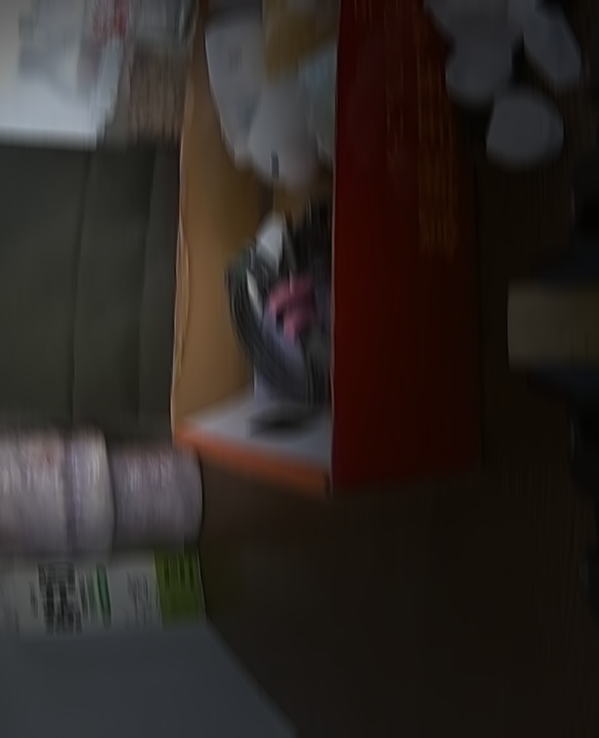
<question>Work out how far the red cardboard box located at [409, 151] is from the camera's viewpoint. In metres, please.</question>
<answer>It's 0.223 meters away.</answer>
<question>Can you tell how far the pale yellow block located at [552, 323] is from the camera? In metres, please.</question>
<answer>Somewhere near 0.124 meters.</answer>
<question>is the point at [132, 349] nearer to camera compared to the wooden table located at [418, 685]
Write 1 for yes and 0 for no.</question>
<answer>0</answer>
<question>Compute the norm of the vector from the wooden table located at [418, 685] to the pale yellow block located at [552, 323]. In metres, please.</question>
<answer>About 0.241 meters.</answer>
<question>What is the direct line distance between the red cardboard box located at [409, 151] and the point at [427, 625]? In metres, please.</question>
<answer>Straight line: 0.220 meters.</answer>
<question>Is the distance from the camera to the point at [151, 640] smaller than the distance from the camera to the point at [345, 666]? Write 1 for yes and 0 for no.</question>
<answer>0</answer>
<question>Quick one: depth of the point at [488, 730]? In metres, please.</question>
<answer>It's roughly 0.238 meters from the lens.</answer>
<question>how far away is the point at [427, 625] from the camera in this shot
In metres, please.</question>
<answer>Its depth is about 0.281 meters.</answer>
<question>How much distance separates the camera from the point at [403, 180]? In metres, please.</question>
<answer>Maybe 0.222 meters.</answer>
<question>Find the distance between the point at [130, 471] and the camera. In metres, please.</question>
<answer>Its depth is about 0.582 meters.</answer>
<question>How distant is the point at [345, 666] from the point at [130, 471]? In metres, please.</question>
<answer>approx 0.308 meters</answer>
